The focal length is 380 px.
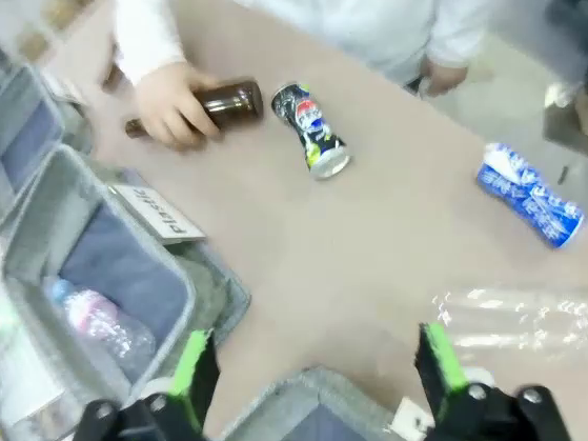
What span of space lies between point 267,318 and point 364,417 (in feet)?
0.512

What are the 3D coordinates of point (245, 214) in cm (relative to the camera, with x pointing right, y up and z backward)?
(-5.7, 0.8, -44.7)

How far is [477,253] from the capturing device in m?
0.374

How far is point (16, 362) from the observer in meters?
0.636

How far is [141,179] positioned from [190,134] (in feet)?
0.336

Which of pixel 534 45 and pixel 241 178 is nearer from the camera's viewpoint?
pixel 241 178

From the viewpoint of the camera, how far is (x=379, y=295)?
38.6 cm

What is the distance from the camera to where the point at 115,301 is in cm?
45.2

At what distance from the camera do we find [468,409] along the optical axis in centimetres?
8.9

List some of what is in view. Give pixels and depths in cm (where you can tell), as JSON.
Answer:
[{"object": "crushed can", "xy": [309, 128], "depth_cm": 40.6}, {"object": "Can basket", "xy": [300, 388]}, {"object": "clear plastic bottle", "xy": [535, 319]}, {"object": "blue-and-white can", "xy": [530, 206], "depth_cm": 34.0}, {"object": "brown bottle", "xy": [230, 102], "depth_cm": 44.2}]

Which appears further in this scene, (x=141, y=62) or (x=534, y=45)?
(x=534, y=45)

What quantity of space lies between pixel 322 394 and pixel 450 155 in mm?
299

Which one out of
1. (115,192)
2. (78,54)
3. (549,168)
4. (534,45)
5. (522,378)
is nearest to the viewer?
(522,378)

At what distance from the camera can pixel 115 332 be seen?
418 millimetres

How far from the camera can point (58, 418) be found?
52.8 centimetres

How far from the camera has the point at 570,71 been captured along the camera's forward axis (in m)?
1.242

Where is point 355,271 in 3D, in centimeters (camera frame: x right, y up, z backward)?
(6.5, -5.4, -39.9)

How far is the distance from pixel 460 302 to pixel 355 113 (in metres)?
0.255
